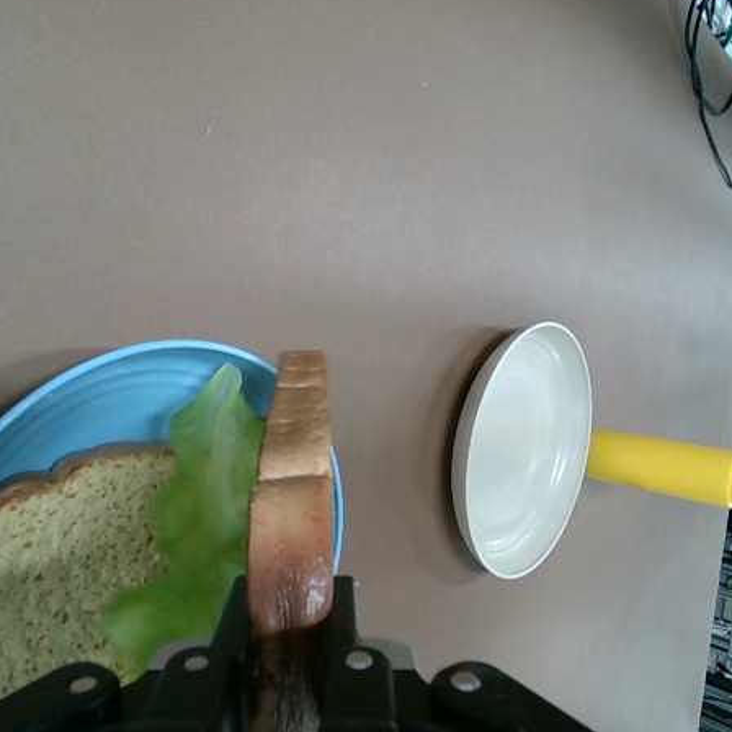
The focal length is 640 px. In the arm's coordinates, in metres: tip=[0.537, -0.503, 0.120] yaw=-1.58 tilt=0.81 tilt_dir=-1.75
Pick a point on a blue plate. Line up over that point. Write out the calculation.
Blue plate: at (121, 396)
Where the gripper would land: (90, 496)
Offset right in the picture ≈ 0.019 m
Offset up in the picture ≈ 0.036 m
Picture right, in the arm's axes = (cos(yaw), sin(yaw)) = (cos(-1.58), sin(-1.58)) = (-0.009, -1.000)
Picture up, in the arm's axes = (-sin(yaw), cos(yaw)) = (1.000, -0.009)
Move = offset right × picture right + offset up × picture up = 0.019 × (-0.009, -1.000) + 0.036 × (1.000, -0.009) = (0.036, -0.019) m
New position = tip + move = (0.537, -0.503) + (0.036, -0.019) = (0.573, -0.522) m
Distance to move = √(0.036² + (-0.019)²) = 0.041 m
Lined up before the move (within 0.02 m)? 0.041 ≥ 0.02, so no
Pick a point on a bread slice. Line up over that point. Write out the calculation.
Bread slice: at (49, 546)
Where the gripper would land: (90, 496)
Offset right in the picture ≈ -0.018 m
Offset up in the picture ≈ -0.014 m
Picture right, in the arm's axes = (cos(yaw), sin(yaw)) = (cos(-1.58), sin(-1.58)) = (-0.009, -1.000)
Picture up, in the arm's axes = (-sin(yaw), cos(yaw)) = (1.000, -0.009)
Move = offset right × picture right + offset up × picture up = -0.018 × (-0.009, -1.000) + (-0.014) × (1.000, -0.009) = (-0.014, 0.018) m
New position = tip + move = (0.537, -0.503) + (-0.014, 0.018) = (0.523, -0.485) m
Distance to move = √((-0.014)² + 0.018²) = 0.023 m
Lined up before the move (within 0.02 m)? 0.023 ≥ 0.02, so no
